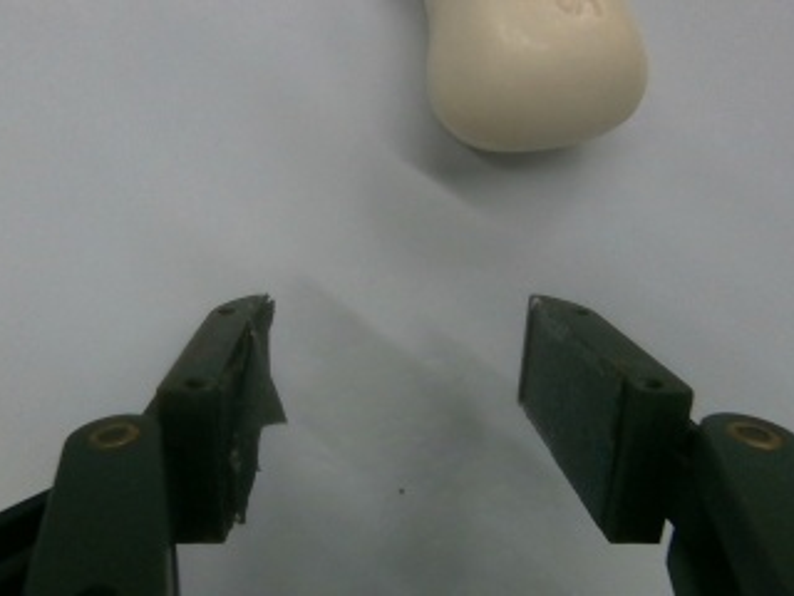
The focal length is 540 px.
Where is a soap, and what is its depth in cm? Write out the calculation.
Position in the image: (534, 65)
Endpoints: (428, 76), (646, 76)
Size in the image = 646 - 428 = 218 px
Actual size ≈ 4.8 cm
Distance = focal length · actual size / size in the image = 540 · 4.8 / 218 = 11.9 cm
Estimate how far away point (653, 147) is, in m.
0.145
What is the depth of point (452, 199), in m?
0.138
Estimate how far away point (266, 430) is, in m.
0.123
